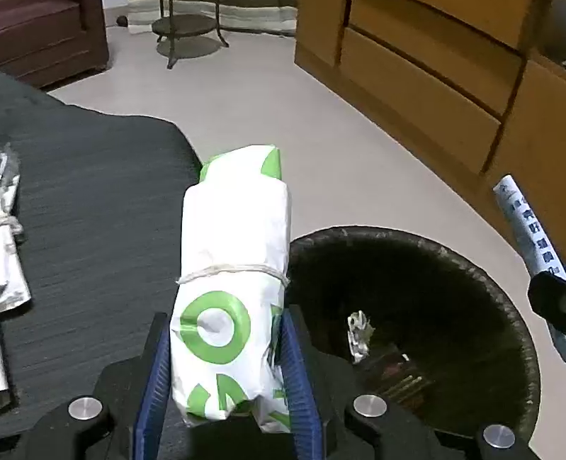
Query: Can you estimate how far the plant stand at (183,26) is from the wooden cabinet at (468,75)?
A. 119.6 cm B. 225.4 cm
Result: A
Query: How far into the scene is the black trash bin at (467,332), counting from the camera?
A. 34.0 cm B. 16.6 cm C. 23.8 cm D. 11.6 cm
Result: A
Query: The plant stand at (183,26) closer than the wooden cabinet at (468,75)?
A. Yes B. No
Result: B
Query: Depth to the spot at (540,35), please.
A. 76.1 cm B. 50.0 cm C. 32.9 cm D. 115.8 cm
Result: A
